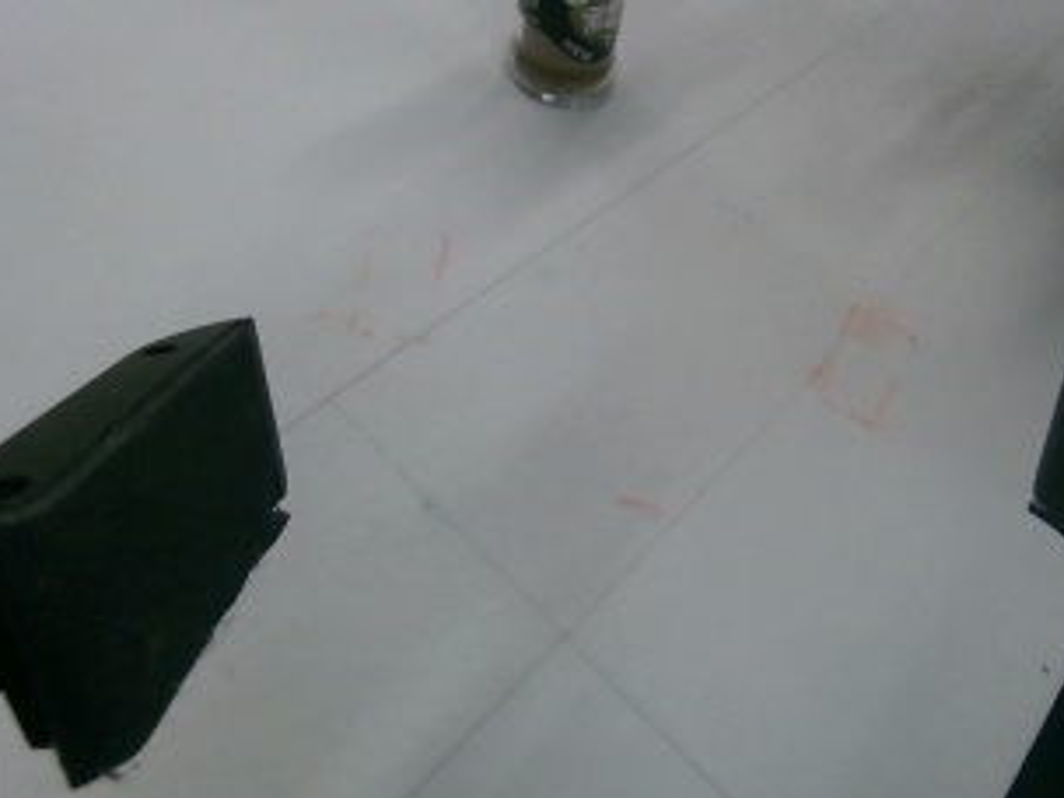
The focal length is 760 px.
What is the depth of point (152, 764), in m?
0.163
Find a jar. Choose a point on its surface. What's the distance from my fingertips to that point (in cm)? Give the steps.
Where the fingertips would meet: pixel (646, 387), depth: about 10.8 cm
Jar: pixel (565, 50), depth: about 26.7 cm
Ahead = object depth - fingertip depth = 26.7 - 10.8 = 15.9 cm
Right of the fingertips: about -2.2 cm
Down from the fingertips: about -12.6 cm
Straight-line distance = sqrt(ahead^2 + right^2 + down^2) = sqrt(15.9^2 + (-2.2)^2 + (-12.6)^2) = 20.4 cm
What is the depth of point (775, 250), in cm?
27.1
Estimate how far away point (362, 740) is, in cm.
17.3
